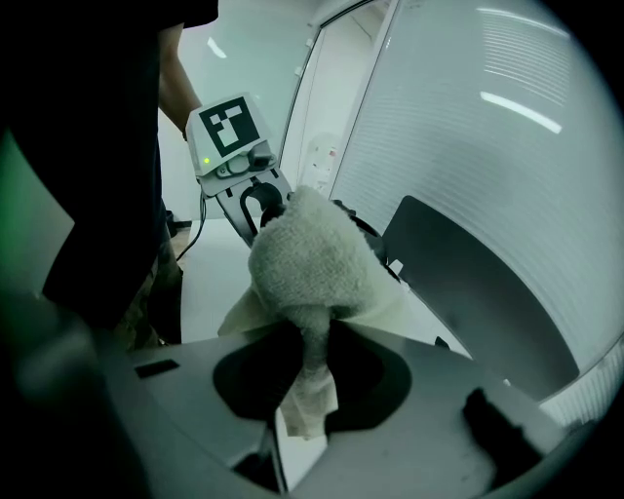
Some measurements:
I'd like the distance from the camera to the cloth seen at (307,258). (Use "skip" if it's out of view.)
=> About 8.0cm
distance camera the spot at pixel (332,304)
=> About 8.5cm
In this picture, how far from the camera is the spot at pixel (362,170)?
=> About 57.5cm
